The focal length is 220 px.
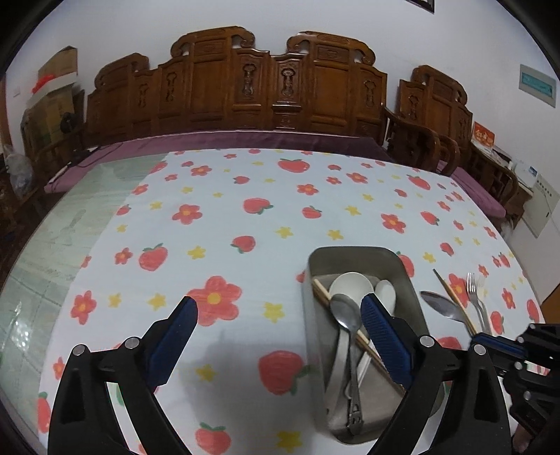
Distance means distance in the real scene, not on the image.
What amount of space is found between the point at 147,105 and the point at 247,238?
1.34m

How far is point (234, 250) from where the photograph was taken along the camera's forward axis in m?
0.31

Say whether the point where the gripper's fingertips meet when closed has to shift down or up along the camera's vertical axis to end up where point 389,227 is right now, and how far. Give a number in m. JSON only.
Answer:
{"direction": "up", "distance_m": 0.054}

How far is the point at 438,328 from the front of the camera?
0.22 meters

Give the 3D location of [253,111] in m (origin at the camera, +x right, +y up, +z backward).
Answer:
(-0.147, 0.715, -1.059)

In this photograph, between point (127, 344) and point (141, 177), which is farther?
point (141, 177)

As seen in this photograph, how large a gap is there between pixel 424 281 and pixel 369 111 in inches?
45.54

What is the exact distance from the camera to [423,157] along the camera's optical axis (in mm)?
710

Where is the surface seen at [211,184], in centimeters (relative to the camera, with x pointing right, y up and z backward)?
(-14.6, 11.6, -43.7)

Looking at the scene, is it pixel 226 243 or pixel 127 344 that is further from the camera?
pixel 226 243

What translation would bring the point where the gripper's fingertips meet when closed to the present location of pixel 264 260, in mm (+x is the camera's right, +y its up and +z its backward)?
(-21, 4, -166)

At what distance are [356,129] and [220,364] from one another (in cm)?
129.6

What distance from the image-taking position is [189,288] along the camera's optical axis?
0.837ft

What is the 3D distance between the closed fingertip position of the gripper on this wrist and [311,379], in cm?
12.1

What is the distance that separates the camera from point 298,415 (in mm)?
156

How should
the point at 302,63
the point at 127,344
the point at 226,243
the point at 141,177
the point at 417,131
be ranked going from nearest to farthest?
the point at 127,344, the point at 226,243, the point at 141,177, the point at 417,131, the point at 302,63

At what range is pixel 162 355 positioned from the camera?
0.07 meters

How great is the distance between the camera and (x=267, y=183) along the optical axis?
1.465ft

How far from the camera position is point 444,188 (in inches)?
21.17

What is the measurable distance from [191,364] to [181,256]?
159mm

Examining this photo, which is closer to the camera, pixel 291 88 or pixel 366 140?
pixel 291 88

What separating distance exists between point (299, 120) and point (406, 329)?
48.48 inches

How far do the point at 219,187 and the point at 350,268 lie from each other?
0.30 m

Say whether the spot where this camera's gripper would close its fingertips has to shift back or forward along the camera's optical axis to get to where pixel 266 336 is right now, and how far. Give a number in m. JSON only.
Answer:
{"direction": "forward", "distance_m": 0.089}

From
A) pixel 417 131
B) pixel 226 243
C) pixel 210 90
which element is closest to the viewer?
pixel 226 243

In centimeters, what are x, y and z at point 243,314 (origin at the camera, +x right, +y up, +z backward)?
(-4.2, -8.8, -23.7)

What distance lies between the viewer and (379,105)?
1.01 m
